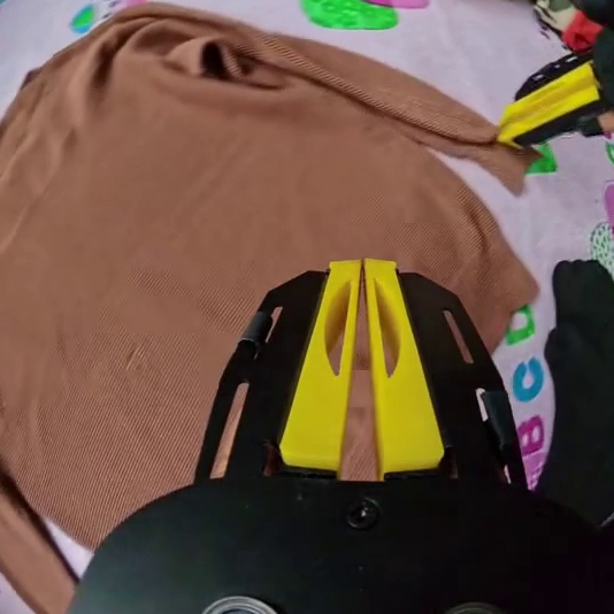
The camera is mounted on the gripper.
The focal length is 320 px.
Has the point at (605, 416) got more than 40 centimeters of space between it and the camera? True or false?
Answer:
False
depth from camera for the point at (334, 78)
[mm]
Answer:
280 millimeters
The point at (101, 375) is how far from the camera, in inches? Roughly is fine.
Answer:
10 inches
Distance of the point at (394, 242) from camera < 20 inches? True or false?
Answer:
True
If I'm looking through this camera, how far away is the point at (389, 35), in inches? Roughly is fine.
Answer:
12 inches
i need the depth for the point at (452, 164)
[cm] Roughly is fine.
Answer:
29 centimeters
